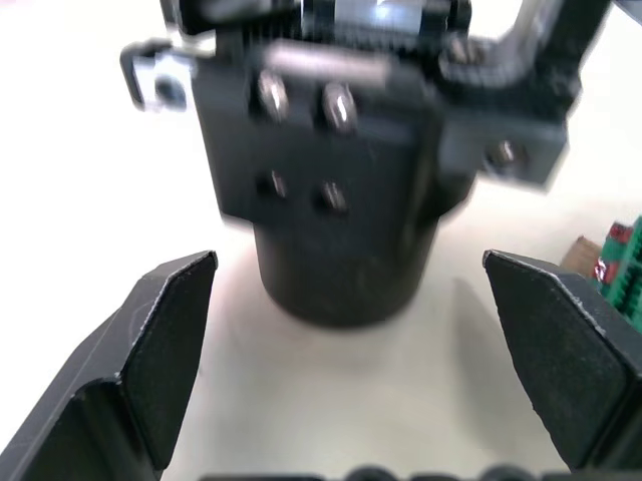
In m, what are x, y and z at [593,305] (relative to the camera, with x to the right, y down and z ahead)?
(0.046, 0.011, 0.065)

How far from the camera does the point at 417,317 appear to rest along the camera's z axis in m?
0.102

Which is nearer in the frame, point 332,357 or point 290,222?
point 290,222

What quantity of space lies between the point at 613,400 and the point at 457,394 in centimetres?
3.5

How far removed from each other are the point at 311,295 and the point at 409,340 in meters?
0.028

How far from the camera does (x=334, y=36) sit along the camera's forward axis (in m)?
0.067

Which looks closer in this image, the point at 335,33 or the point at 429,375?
the point at 335,33

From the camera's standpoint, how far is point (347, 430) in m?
0.083

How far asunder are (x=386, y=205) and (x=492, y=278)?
4.8 cm

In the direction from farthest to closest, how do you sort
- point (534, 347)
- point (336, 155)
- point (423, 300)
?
point (423, 300) → point (534, 347) → point (336, 155)

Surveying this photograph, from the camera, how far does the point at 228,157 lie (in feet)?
0.196

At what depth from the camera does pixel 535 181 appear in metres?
0.058

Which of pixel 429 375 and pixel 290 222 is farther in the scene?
pixel 429 375

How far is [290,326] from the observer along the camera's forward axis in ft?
0.332

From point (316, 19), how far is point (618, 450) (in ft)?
0.276

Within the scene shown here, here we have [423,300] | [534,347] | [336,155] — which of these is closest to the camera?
[336,155]

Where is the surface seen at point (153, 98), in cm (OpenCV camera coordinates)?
(-2.9, -2.5, 6.9)

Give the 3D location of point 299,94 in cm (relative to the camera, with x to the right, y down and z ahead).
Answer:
(-0.3, -2.0, 5.4)

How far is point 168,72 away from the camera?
65mm

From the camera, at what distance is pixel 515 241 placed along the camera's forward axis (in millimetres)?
118

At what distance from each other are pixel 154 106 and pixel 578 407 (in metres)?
0.089

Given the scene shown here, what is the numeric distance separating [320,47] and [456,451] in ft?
0.266

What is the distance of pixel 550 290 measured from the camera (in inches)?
2.78
